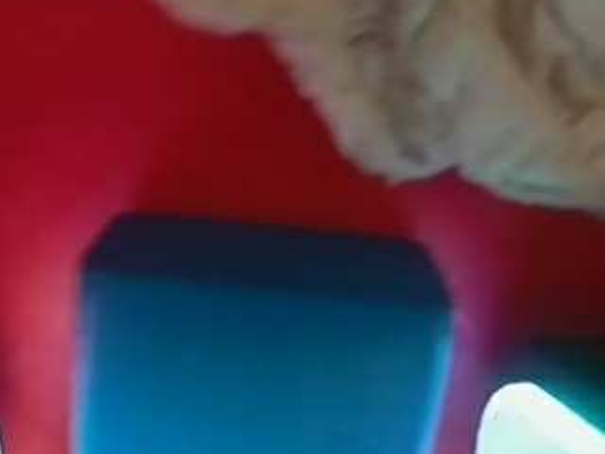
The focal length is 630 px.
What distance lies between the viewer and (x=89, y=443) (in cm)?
6.0

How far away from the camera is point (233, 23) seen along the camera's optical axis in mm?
60

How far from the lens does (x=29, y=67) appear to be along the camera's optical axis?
62 millimetres

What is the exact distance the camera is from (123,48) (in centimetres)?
6.2

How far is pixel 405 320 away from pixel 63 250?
0.038m

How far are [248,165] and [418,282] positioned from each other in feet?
0.069

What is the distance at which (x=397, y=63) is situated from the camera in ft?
0.201

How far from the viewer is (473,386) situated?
7.6cm

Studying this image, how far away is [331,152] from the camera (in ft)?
0.219

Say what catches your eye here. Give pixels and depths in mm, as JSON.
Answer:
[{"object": "blue block", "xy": [259, 419], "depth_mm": 60}]

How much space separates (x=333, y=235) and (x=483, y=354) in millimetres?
23

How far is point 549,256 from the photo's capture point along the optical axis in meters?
0.072

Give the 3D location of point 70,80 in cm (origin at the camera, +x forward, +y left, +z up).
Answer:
(6.3, 2.4, 1.5)

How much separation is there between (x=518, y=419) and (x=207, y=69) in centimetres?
4.9

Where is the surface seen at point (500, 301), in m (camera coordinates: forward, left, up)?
(0.073, -0.022, -0.008)
